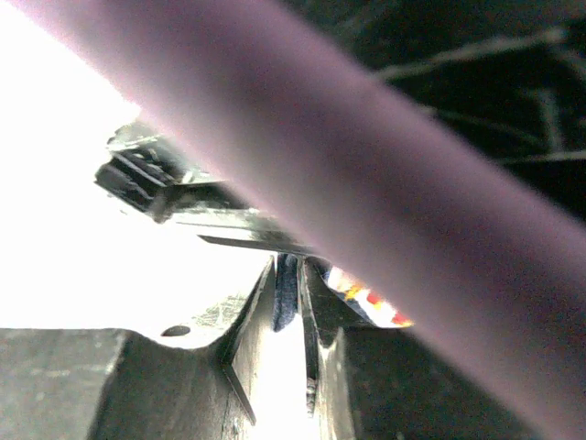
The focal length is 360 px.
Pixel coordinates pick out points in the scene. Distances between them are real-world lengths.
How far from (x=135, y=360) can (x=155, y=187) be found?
3.9 centimetres

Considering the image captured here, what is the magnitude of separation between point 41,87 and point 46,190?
60mm

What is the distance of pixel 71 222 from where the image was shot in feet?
0.711

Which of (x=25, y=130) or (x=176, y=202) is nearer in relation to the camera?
(x=176, y=202)

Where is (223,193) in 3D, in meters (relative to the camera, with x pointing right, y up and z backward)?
(-0.014, 0.004, -0.066)

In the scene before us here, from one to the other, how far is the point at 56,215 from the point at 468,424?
0.831ft

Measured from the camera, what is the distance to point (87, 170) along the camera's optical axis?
20.5 centimetres

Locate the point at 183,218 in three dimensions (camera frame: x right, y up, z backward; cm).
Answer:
(-2.3, 0.0, -7.1)

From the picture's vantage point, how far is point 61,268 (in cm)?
22.6

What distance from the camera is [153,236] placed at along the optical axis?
0.200 meters

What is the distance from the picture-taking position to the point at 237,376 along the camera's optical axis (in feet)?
0.219

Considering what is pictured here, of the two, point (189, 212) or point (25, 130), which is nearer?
point (189, 212)

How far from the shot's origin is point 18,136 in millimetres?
220

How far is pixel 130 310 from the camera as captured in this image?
0.215m

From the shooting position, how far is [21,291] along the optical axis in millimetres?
242

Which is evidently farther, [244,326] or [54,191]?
[54,191]

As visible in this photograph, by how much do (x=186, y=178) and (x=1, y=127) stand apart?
0.234 metres
